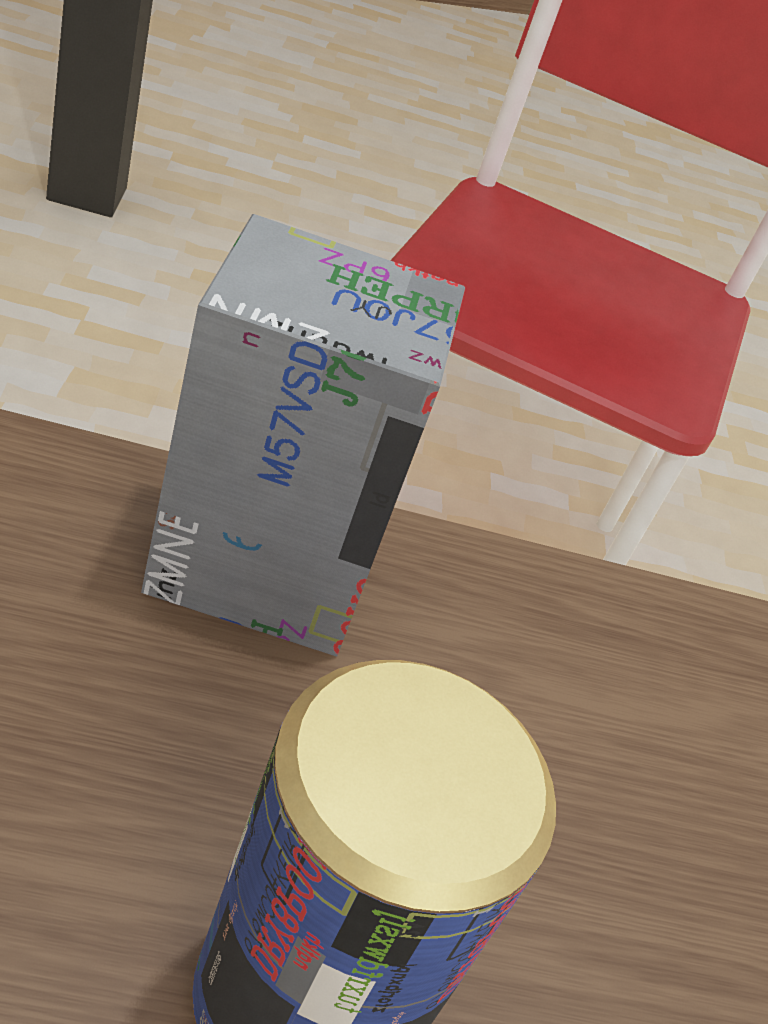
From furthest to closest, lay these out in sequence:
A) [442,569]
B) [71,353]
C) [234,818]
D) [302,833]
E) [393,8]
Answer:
[393,8] > [71,353] > [442,569] > [234,818] > [302,833]

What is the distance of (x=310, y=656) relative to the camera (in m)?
0.437

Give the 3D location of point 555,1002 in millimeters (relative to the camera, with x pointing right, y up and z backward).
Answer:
(53, -152, -363)

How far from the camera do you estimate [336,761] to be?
0.256 meters

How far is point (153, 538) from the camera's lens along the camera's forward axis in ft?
1.369

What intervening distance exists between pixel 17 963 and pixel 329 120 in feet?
8.626

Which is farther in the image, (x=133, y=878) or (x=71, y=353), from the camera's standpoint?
(x=71, y=353)

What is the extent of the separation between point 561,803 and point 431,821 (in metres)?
0.180

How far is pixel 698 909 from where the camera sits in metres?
0.403

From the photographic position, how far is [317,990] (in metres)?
0.269

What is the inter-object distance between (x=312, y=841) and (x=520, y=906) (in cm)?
16.4

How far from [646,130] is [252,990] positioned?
128.80 inches

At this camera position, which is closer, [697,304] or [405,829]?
[405,829]

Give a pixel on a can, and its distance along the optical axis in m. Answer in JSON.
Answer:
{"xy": [376, 852], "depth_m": 0.243}

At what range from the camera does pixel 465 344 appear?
1352 millimetres

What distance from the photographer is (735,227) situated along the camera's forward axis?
2930mm

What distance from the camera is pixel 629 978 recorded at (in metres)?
0.376

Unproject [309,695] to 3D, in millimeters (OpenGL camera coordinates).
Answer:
(-17, -42, -270)
